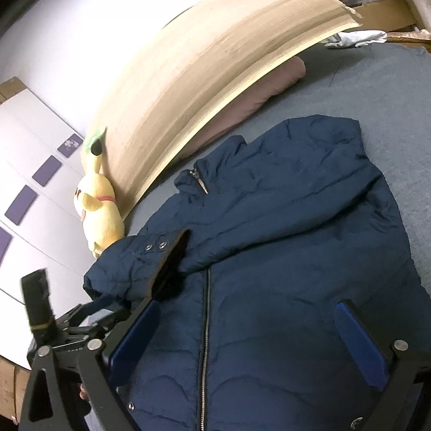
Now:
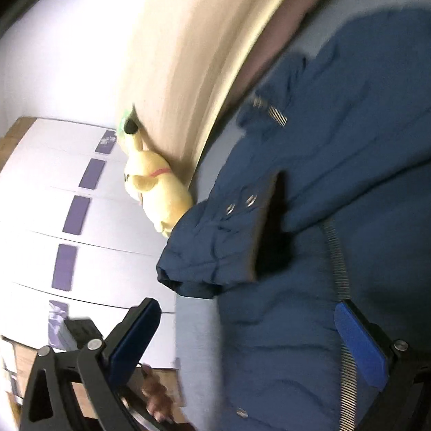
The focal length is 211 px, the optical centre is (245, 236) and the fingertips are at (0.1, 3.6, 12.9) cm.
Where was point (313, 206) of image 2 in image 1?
[199, 258]
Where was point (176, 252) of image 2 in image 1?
[103, 268]
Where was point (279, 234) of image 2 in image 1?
[176, 272]
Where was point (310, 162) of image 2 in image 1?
[208, 227]
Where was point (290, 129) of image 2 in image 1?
[207, 200]
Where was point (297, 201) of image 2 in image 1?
[192, 252]
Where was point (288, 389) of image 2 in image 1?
[166, 383]
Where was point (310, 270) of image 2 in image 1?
[190, 300]
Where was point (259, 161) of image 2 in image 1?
[180, 217]
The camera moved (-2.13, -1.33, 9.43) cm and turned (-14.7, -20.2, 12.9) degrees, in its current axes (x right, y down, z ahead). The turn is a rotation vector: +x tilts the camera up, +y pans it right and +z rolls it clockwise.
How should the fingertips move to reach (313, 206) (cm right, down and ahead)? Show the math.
Match in image 1: (199, 258)
Lens distortion: too large to triangulate
Estimated depth ≈ 17.5 cm
Right of the camera ≈ 5.9 cm
Down from the camera ≈ -2.6 cm
From the fingertips = (right, down, depth) - fingertips = (5.9, -2.6, 17.5) - (0.1, 3.6, 12.9) = (5.8, -6.2, 4.6) cm
Between the fingers? no
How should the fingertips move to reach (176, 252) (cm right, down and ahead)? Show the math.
Match in image 1: (103, 268)
Lens distortion: too large to triangulate
Estimated depth ≈ 30.5 cm
Right of the camera ≈ -10.4 cm
Down from the camera ≈ 2.4 cm
From the fingertips = (right, down, depth) - fingertips = (-10.4, 2.4, 30.5) - (0.1, 3.6, 12.9) = (-10.5, -1.2, 17.6) cm
Between the fingers? no
